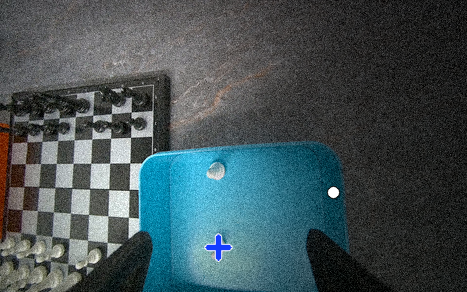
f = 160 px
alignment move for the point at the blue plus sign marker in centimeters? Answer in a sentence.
Translate 0.9 cm left and 9.3 cm down.
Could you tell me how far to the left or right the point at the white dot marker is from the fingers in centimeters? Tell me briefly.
About 9.6 cm right, I think.
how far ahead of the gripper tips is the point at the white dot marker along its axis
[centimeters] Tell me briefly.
Approx. 5.0 cm.
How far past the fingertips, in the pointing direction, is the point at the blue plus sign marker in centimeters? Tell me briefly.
The point at the blue plus sign marker: 5.5 cm.
